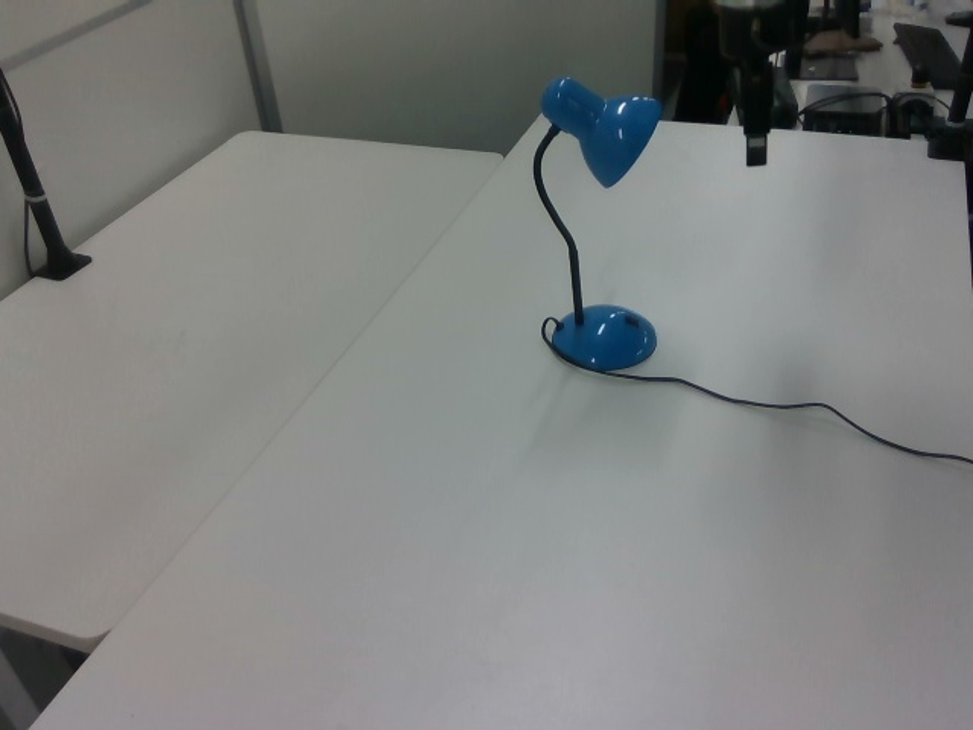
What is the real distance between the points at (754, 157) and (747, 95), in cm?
7.8
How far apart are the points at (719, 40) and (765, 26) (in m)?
0.054
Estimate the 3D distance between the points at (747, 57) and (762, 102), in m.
0.052
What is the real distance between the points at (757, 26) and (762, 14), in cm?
1.2
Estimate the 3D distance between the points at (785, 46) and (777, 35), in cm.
1.8
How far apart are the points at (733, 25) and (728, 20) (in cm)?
0.7
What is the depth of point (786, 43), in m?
0.960
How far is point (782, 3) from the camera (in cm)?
95.0
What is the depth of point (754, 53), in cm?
95.6
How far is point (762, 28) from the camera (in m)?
0.941
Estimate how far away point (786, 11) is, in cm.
94.2
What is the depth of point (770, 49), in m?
0.954
